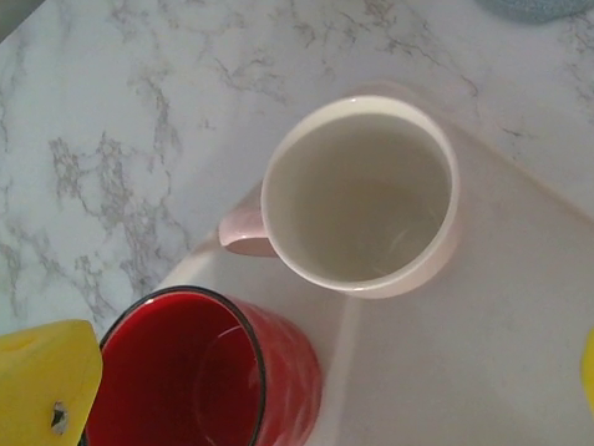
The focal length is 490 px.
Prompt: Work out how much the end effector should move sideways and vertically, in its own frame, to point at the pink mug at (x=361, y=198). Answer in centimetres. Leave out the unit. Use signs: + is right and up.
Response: 1.1, -6.3

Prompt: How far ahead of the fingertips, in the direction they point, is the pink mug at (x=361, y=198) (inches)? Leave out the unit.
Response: 6.7

